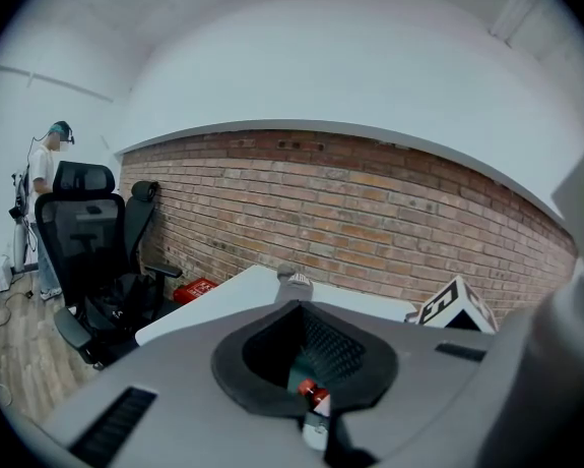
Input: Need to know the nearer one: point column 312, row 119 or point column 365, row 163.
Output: Point column 312, row 119
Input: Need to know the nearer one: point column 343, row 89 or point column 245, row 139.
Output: Point column 343, row 89
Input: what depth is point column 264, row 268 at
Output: 78 cm
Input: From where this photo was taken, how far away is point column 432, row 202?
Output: 52 cm
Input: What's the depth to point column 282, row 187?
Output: 71 cm
